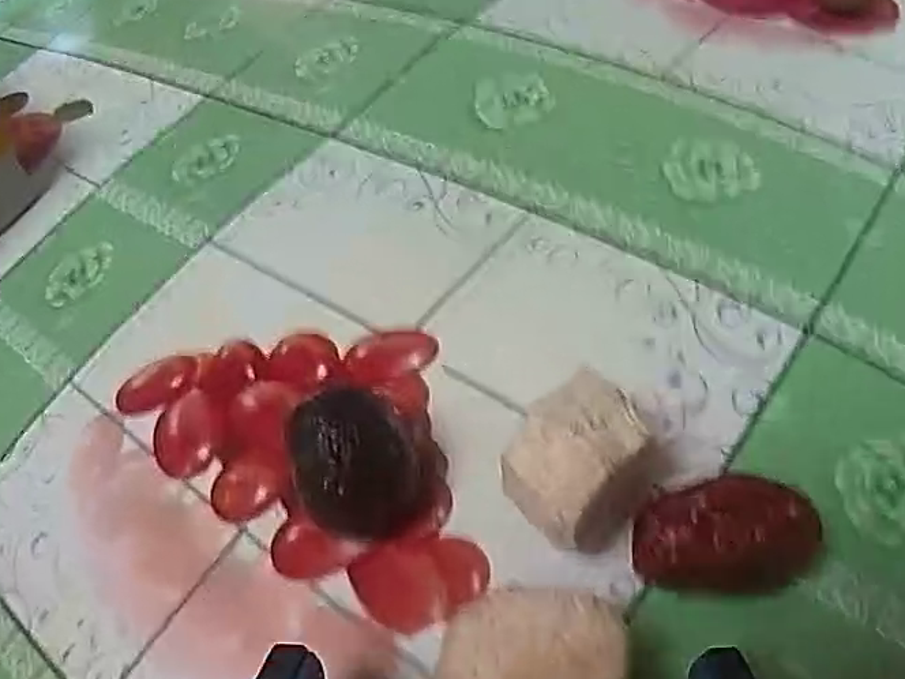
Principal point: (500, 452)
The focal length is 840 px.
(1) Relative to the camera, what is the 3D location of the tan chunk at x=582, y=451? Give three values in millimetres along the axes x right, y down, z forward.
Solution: (13, 1, 126)
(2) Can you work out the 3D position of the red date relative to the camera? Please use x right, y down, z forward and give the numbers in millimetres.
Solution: (36, 13, 124)
